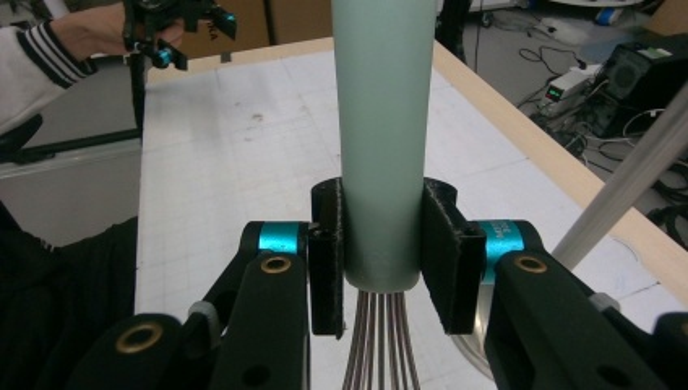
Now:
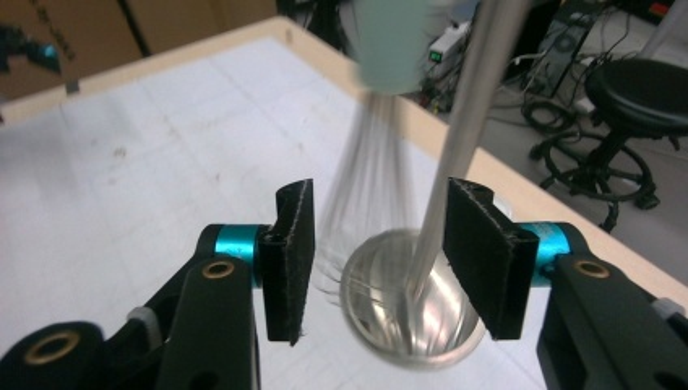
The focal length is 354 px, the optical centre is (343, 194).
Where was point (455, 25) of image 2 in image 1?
[582, 65]
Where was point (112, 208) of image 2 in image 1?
[245, 162]
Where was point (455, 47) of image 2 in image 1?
[578, 88]
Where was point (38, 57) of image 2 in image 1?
[220, 23]
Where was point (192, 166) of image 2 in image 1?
[317, 141]
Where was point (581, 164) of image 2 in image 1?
out of view
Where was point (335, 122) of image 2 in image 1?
[457, 130]
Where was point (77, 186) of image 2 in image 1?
[219, 137]
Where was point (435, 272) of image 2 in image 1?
hidden
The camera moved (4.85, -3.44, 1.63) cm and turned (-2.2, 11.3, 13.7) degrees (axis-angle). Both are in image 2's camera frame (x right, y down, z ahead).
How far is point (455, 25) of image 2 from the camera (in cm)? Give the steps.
In image 1: (582, 65)
Lens distortion: small
Corrected for the turn = (582, 65) rotated by (2.2, -11.3, -13.7) degrees = (460, 21)
Disparity in x = 460 - 455 = 5 px, too small to triangulate
Estimated depth ≈ 201.6 cm
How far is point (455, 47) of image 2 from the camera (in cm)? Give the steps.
In image 1: (578, 88)
Lens distortion: small
Corrected for the turn = (578, 88) rotated by (2.2, -11.3, -13.7) degrees = (462, 43)
Disparity in x = 462 - 455 = 7 px, too small to triangulate
Estimated depth ≈ 170.6 cm
